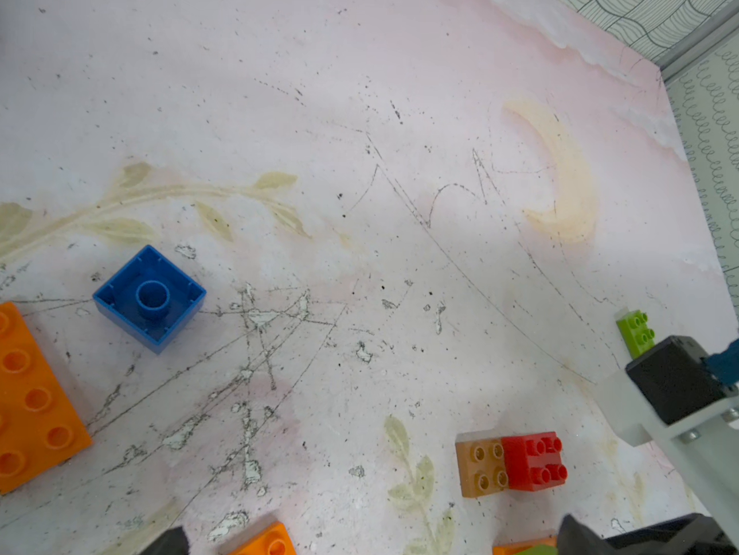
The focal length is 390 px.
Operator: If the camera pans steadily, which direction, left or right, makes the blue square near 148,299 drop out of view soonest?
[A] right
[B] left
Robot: A
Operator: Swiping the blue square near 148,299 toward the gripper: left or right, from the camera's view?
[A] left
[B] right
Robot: B
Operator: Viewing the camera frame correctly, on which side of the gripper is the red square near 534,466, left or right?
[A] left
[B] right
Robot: B
